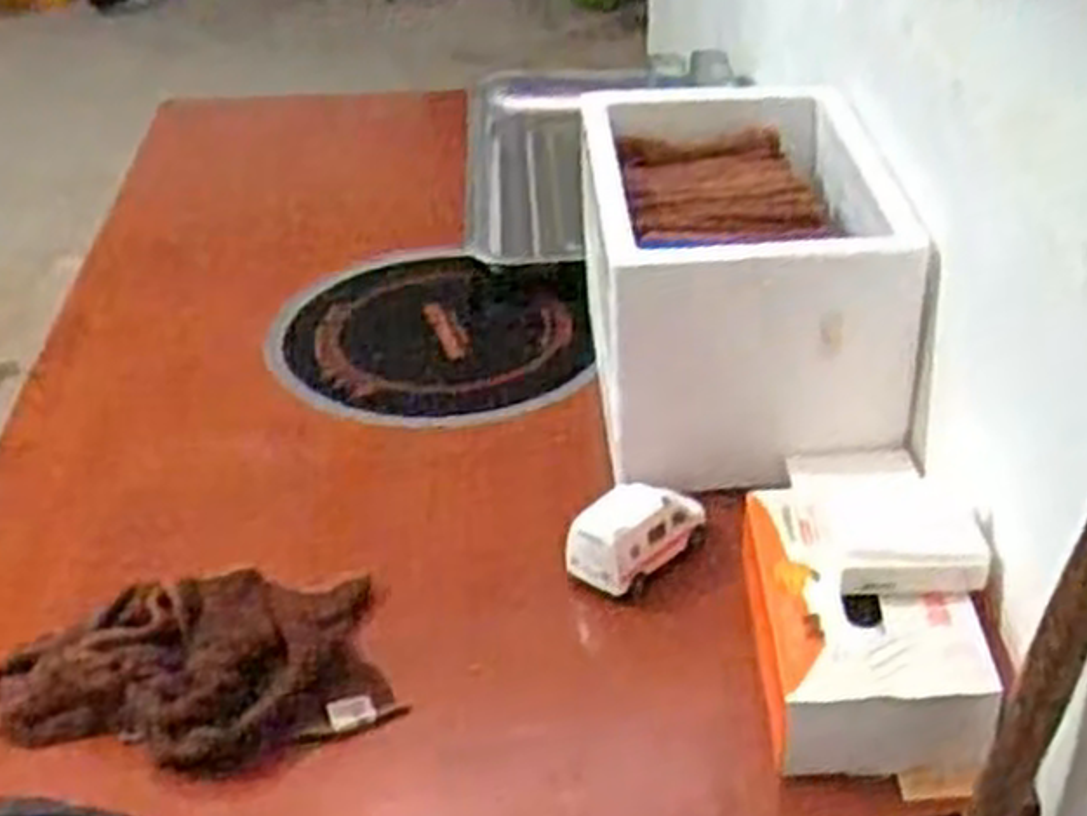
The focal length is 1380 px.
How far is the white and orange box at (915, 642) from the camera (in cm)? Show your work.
Edge pixels: (789, 489), (789, 776)
Physical size ≈ 18.7 cm
Size in the image = 776 − 489 = 287 px
Depth = focal length × physical size ÷ size in the image = 1380 × 18.7 ÷ 287 = 89.9 cm
